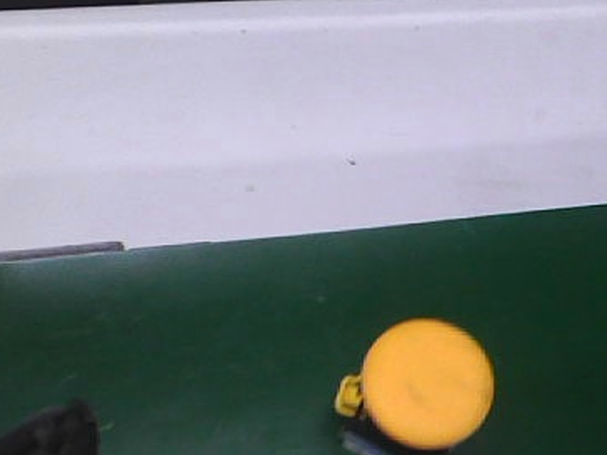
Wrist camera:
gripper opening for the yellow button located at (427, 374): 0.041 m
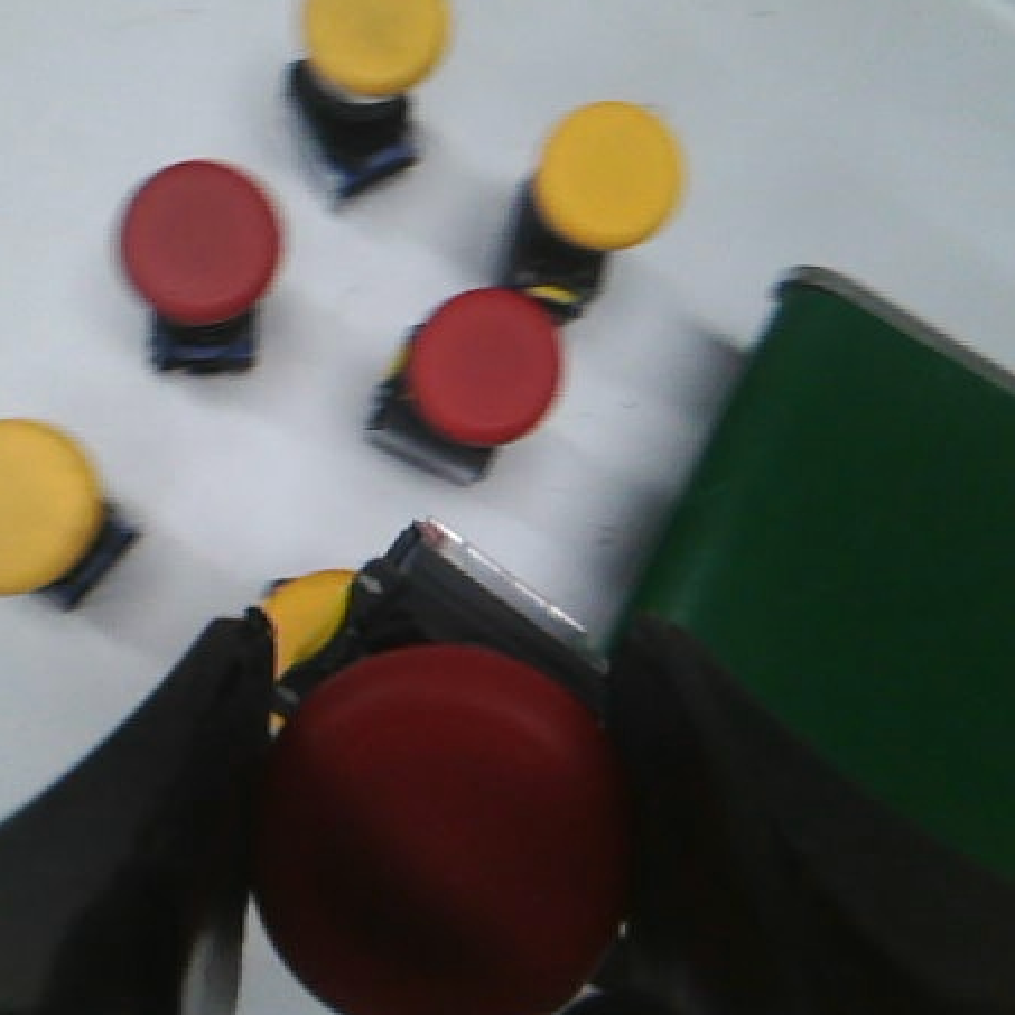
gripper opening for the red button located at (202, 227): 0.035 m
